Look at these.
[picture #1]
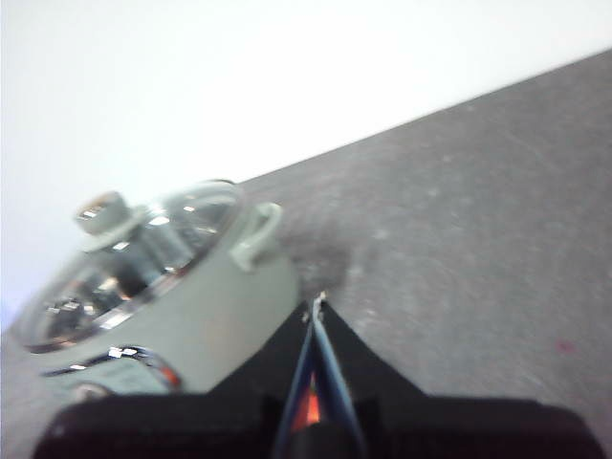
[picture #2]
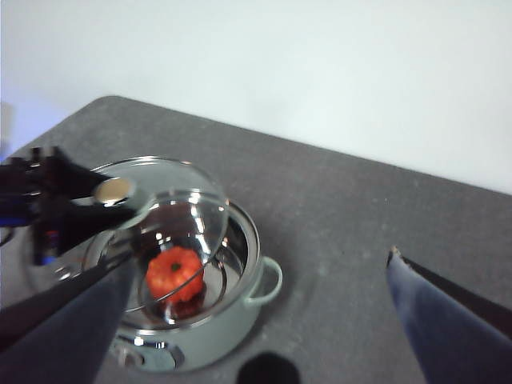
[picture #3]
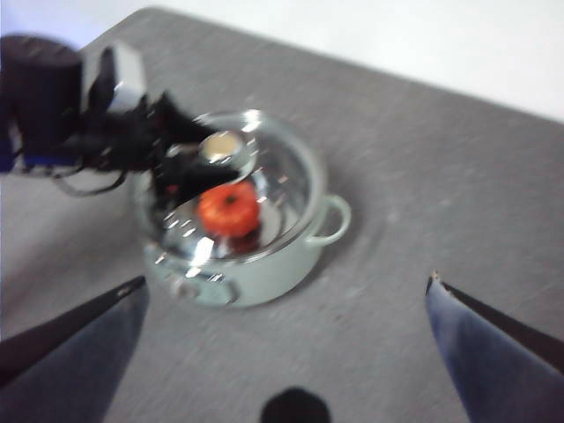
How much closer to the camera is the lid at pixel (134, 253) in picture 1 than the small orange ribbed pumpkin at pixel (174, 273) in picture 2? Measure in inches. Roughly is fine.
3
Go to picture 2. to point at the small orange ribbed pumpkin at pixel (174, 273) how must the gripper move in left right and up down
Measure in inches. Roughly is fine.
5 to the left; 8 down
